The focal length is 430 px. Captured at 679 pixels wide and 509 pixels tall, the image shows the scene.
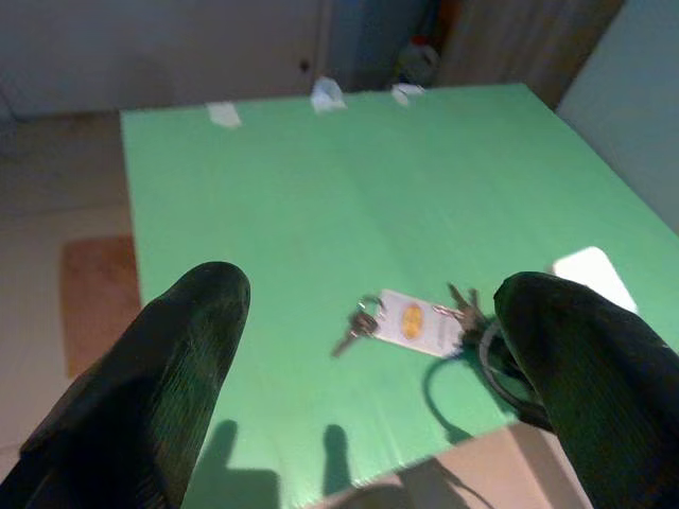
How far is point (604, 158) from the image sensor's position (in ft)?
2.00

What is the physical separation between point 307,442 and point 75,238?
2.884ft

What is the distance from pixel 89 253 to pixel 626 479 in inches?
42.23

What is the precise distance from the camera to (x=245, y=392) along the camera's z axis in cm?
33.9

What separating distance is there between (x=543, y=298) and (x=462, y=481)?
86.0cm

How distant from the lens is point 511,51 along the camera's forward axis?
2.890 ft

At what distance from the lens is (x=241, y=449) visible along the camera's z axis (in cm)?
31.6

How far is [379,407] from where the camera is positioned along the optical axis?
0.35 meters

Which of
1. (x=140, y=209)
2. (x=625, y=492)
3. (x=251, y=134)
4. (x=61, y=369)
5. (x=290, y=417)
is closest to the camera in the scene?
(x=625, y=492)

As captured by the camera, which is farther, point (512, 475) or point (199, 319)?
point (512, 475)

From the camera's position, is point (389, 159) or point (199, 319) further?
point (389, 159)

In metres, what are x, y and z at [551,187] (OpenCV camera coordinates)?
(0.267, -0.093, 0.550)

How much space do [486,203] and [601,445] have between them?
469 millimetres

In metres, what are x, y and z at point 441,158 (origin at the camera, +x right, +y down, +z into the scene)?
(0.126, -0.128, 0.548)

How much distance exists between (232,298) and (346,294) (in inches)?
12.52

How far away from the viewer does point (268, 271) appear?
1.336 feet

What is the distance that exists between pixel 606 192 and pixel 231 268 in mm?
606

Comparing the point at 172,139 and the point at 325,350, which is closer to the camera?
the point at 325,350

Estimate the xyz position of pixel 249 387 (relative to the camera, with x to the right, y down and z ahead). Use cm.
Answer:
(-7.3, 10.1, 34.2)

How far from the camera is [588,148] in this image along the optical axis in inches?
24.30

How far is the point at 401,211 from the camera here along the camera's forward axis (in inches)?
18.89

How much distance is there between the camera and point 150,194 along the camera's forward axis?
443mm

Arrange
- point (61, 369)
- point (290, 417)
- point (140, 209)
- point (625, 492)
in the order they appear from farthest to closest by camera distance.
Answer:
point (61, 369) > point (140, 209) > point (290, 417) > point (625, 492)
